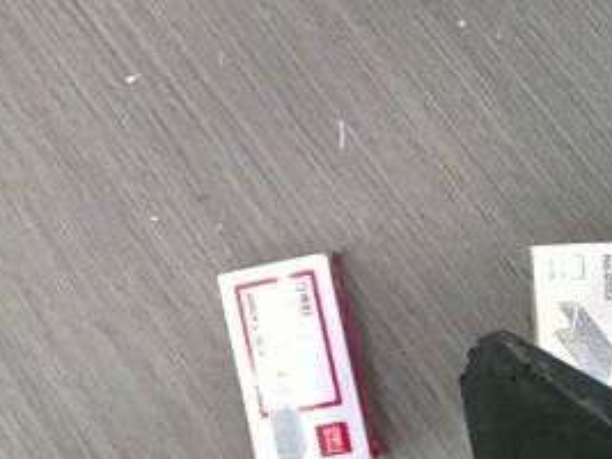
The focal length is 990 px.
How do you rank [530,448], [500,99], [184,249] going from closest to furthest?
[530,448], [500,99], [184,249]

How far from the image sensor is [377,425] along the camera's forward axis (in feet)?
1.064

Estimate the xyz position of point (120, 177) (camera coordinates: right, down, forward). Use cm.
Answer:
(-6.6, -1.8, 34.4)

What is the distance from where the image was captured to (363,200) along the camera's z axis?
1.070 ft

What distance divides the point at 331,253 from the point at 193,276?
0.048m

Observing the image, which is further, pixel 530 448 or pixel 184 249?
pixel 184 249

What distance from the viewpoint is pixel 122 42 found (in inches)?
13.55

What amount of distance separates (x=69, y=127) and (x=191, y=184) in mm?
51

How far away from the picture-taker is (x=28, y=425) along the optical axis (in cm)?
35.0

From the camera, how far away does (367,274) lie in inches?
12.82

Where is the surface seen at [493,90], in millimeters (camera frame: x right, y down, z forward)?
(58, -43, 318)

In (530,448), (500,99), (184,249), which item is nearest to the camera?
(530,448)

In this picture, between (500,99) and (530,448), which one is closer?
(530,448)

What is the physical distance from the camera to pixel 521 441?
128mm

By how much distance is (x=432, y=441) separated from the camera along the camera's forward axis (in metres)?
0.321

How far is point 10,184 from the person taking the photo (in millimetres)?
353

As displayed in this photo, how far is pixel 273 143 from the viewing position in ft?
1.092

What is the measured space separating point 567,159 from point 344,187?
6.9 cm

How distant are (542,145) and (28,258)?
0.180 metres

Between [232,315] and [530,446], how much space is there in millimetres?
199

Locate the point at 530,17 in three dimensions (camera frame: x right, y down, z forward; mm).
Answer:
(68, -66, 316)

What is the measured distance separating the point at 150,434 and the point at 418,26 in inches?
6.44
